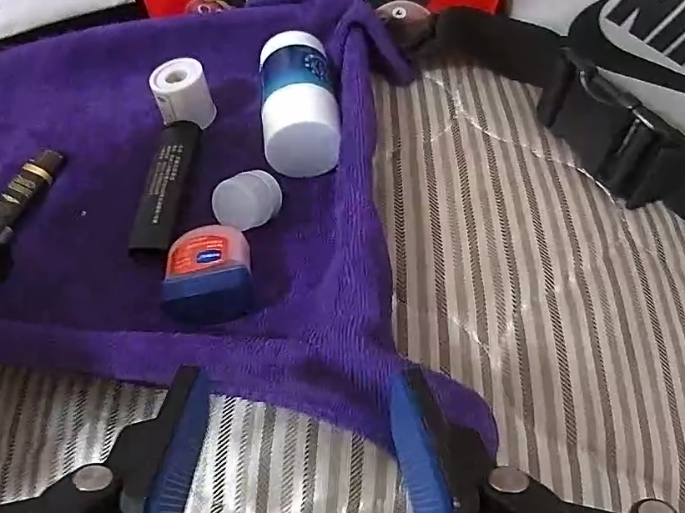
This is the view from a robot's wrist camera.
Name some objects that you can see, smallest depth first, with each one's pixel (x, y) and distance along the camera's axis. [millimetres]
- blue vaseline jar: [208, 279]; 189 mm
- white pill bottle: [300, 116]; 212 mm
- black tube: [161, 199]; 225 mm
- white tape roll: [179, 88]; 241 mm

